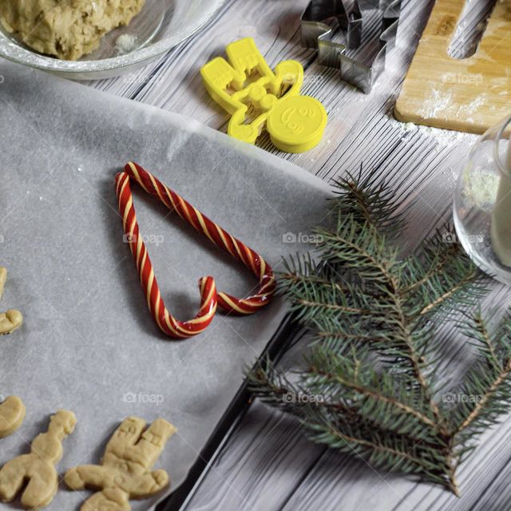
- Let's figure out how wide the pine branch near (387, 342) is. Answer in a sentence.
- Measured across, the pine branch near (387, 342) comes to 0.174 m.
- Before I do anything, I need to know how wide the plastic cookie cutter near (263, 98) is. Answer in a sentence.
- The span of the plastic cookie cutter near (263, 98) from edge to edge is 0.074 m.
- which is nearer, the pine branch near (387, 342) or the plastic cookie cutter near (263, 98)
Answer in a sentence.
- Of the pine branch near (387, 342) and the plastic cookie cutter near (263, 98), the shallower in depth is the pine branch.
